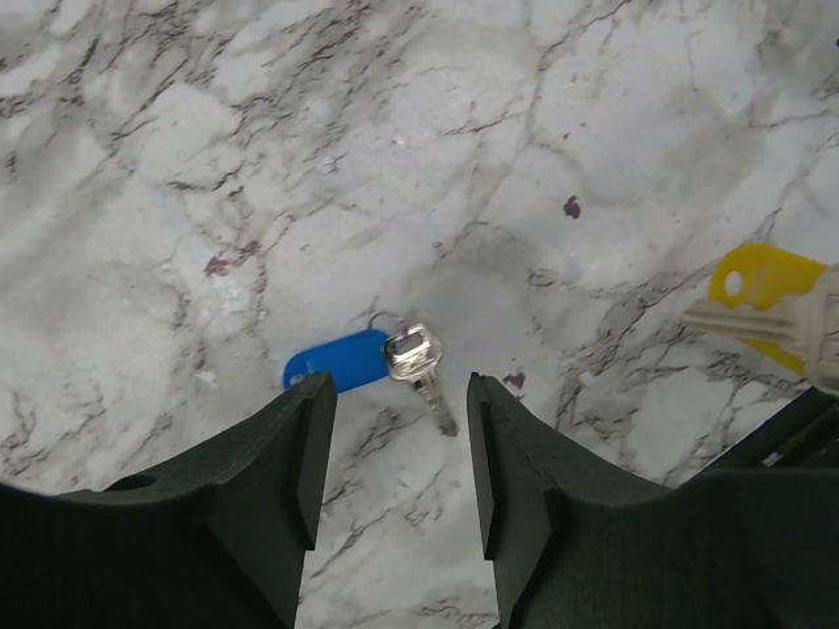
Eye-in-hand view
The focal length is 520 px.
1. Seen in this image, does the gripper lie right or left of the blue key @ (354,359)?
Right.
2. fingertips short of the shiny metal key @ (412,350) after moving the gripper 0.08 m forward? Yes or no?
No.
